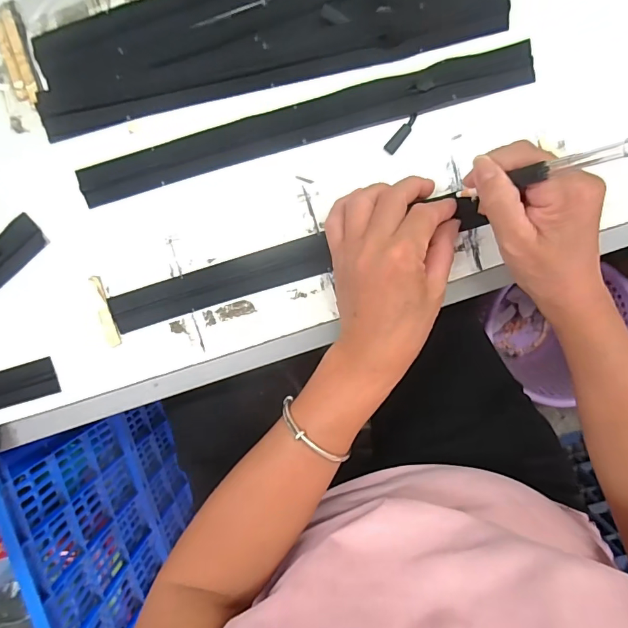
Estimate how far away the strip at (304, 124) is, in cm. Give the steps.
Edge pixels: (78, 188), (532, 58)
Real span ≈ 35.8 cm
Span in the image = sqrt((532 - 78)^2 + (188 - 58)^2) = 472 px
Focal length ≈ 430 px
Depth = focal length * real span / span in the image = 430 * 35.8 / 472 = 32.6 cm
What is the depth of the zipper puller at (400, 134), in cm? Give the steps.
Edge pixels: (417, 115), (385, 152)
Real span ≈ 3.7 cm
Span in the image = sqrt((417 - 385)^2 + (152 - 115)^2) = 49 px
Depth = focal length * real span / span in the image = 430 * 3.7 / 49 = 32.5 cm
